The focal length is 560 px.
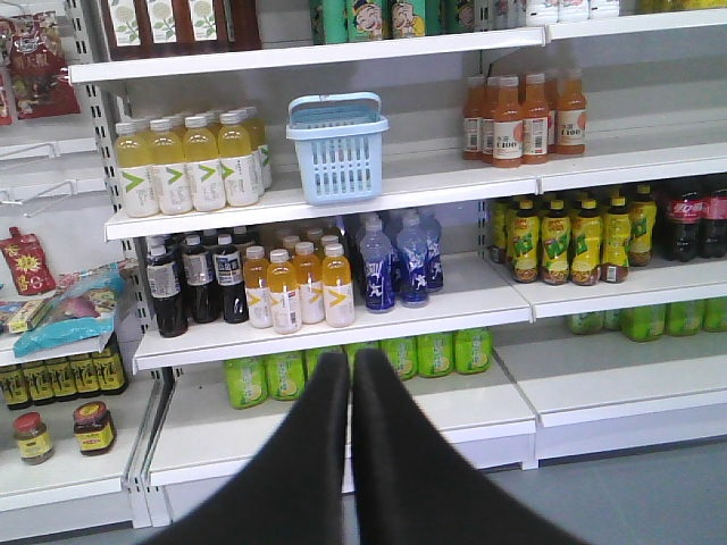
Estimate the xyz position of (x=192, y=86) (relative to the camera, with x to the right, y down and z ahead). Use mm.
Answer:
(-360, -377, 1292)

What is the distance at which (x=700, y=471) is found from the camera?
1328 millimetres

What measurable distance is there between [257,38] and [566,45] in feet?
2.694

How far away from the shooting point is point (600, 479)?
1.332 metres

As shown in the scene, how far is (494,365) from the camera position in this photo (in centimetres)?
154.3

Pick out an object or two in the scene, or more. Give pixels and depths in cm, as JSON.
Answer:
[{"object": "basket", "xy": [337, 159], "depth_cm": 98.0}]

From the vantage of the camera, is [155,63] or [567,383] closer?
[155,63]

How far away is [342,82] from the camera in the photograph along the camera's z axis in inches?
51.90

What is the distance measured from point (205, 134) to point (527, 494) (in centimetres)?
107.0

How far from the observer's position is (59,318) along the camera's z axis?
122.3 centimetres

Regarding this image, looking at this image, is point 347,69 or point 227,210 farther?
point 347,69

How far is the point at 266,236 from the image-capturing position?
4.287ft

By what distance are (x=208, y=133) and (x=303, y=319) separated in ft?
1.354

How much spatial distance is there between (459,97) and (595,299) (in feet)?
1.879

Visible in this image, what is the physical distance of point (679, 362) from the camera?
146.8cm

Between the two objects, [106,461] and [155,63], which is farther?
[106,461]

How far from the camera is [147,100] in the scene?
51.13 inches

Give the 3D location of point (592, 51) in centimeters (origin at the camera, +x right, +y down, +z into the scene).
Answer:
(63.4, -51.9, 146.5)
